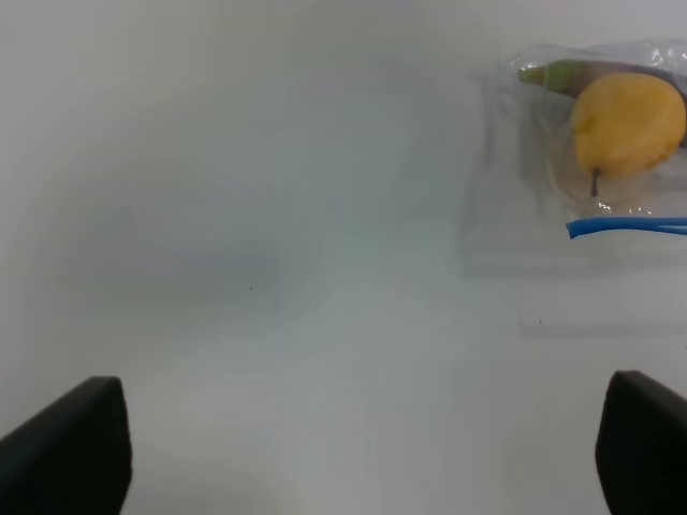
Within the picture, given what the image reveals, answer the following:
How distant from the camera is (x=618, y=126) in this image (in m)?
0.456

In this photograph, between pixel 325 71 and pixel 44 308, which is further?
pixel 325 71

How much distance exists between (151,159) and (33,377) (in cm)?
18.6

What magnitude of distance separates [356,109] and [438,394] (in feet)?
0.834

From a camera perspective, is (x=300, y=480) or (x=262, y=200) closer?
(x=300, y=480)

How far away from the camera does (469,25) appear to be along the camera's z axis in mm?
599

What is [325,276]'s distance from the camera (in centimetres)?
43.5

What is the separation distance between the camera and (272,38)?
58.4 cm

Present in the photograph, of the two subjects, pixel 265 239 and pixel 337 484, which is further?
pixel 265 239

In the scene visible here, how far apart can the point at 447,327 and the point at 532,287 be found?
0.226ft

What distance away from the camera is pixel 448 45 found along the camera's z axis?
0.580 meters

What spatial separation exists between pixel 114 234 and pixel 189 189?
0.063 meters

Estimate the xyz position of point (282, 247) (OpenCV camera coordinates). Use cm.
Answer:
(-4.6, -1.0, 44.8)

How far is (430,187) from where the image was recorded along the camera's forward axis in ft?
1.597

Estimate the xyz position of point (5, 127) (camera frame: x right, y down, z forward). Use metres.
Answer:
(-0.266, -0.104, 0.510)

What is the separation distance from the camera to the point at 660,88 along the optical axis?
17.90 inches

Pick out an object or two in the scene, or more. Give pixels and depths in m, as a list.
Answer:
- pear (626, 123): 0.455 m

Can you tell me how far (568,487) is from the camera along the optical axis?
35.5 cm
